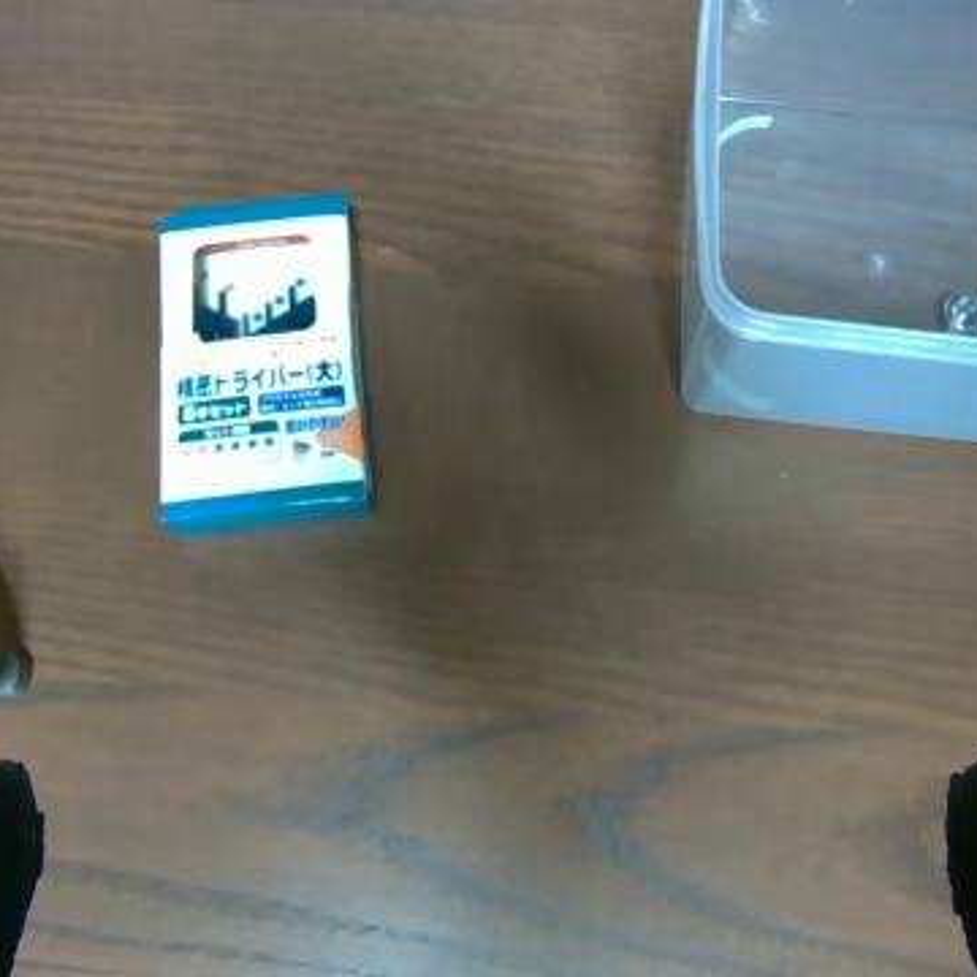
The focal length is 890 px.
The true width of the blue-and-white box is 7.7 cm.
